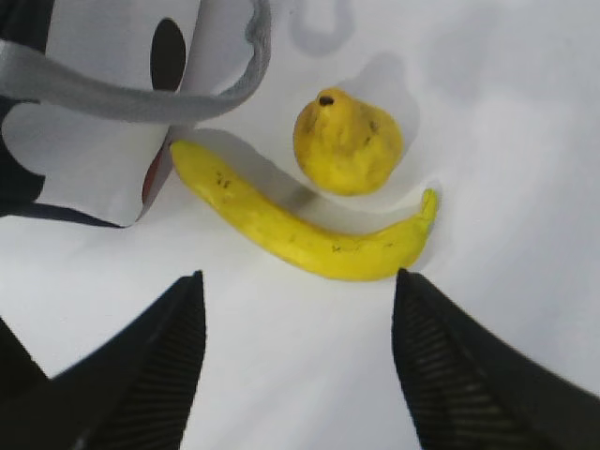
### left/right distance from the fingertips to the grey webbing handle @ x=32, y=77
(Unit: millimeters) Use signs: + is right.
-93

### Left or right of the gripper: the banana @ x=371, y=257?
right

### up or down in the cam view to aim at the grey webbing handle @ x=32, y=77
up

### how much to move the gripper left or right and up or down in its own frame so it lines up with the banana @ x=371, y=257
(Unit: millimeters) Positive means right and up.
[54, -90]

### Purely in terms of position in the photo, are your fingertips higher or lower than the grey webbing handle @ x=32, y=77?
lower

